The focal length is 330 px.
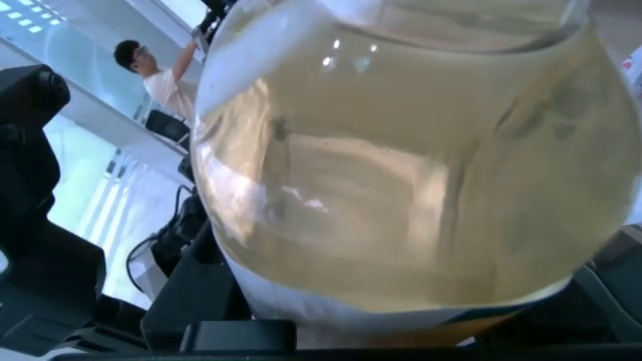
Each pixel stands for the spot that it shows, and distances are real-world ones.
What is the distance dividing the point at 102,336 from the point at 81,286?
0.055m

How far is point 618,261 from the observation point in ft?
2.718

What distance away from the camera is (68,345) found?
26.2 cm

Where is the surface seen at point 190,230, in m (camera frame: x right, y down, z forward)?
(-0.246, 0.095, 0.620)

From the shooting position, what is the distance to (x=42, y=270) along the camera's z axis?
0.229 m

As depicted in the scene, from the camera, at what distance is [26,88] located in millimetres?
197

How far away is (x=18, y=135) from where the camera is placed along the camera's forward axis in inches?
7.58

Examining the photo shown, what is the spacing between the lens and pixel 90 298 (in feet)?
0.823

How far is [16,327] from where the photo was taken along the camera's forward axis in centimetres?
23.4

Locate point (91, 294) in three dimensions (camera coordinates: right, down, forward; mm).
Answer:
(-177, 89, 252)

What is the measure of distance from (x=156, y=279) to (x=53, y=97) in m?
0.492

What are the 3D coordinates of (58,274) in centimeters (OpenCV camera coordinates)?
(-19.1, 6.9, 23.7)

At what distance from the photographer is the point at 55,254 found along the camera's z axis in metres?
0.236

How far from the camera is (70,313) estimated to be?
0.799 feet
